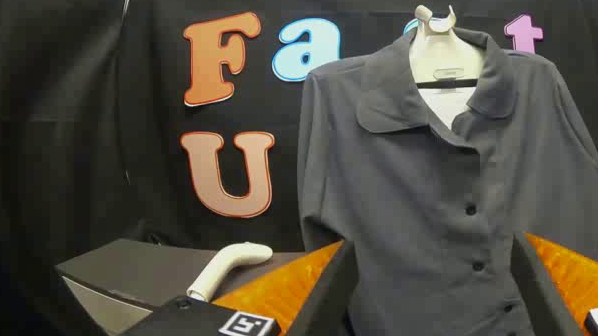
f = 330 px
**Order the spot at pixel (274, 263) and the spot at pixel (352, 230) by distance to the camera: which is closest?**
The spot at pixel (352, 230).

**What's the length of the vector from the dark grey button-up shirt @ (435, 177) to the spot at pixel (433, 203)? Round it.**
About 4 cm.

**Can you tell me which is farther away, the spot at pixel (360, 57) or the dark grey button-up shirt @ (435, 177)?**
The spot at pixel (360, 57).

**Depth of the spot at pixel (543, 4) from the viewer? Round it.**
About 91 cm.

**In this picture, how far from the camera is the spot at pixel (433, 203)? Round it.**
About 40 cm.

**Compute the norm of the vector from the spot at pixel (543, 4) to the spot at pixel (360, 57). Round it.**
About 116 cm.

